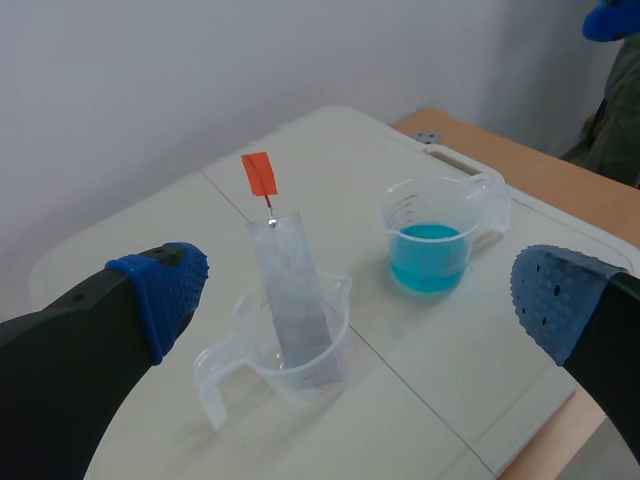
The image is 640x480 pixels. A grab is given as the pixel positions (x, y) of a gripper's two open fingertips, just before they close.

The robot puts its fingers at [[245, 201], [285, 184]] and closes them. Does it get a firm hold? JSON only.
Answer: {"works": true}

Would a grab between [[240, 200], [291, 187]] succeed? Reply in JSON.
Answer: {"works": true}

